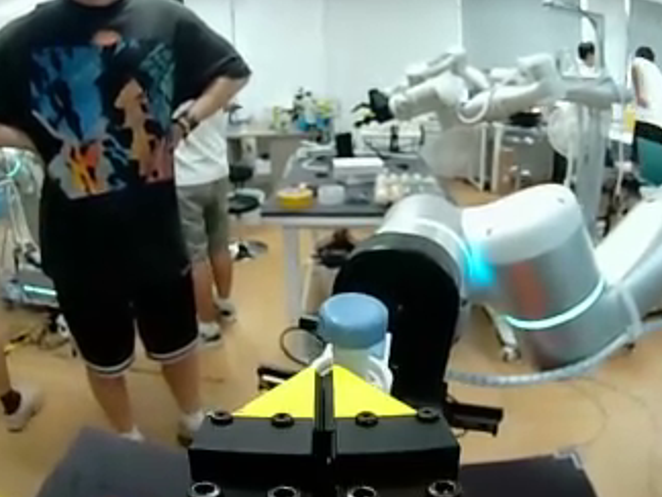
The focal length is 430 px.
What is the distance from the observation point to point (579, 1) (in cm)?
404.1

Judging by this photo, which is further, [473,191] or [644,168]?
[473,191]

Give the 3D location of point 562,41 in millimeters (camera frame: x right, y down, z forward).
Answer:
(2816, -2403, 4241)

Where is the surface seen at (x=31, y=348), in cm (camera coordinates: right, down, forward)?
(-159.4, 57.9, 189.1)

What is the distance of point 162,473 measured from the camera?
0.474m

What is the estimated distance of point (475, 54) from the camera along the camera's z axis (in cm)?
442.5

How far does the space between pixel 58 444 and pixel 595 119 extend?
2.824 m

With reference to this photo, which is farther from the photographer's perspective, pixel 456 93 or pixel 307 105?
pixel 307 105

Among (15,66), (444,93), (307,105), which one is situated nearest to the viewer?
(15,66)

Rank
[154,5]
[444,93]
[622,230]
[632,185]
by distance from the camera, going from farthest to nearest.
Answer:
[632,185] → [444,93] → [154,5] → [622,230]

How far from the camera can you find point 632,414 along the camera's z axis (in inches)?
54.85

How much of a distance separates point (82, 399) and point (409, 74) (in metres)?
2.279

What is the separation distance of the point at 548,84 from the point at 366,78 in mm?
3608

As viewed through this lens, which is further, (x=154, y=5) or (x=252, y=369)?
(x=252, y=369)

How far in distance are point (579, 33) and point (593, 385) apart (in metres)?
4.498

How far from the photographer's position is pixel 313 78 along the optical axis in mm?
4537

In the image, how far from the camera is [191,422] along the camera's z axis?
140.5 centimetres

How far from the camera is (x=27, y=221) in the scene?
220.6cm

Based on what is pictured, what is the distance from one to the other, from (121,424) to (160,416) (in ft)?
1.282

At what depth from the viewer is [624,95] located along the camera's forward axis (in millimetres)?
1499

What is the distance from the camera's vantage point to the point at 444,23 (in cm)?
429.7

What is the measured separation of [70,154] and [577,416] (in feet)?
6.247

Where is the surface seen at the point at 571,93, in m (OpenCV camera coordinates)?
(0.990, -0.612, 1.499)
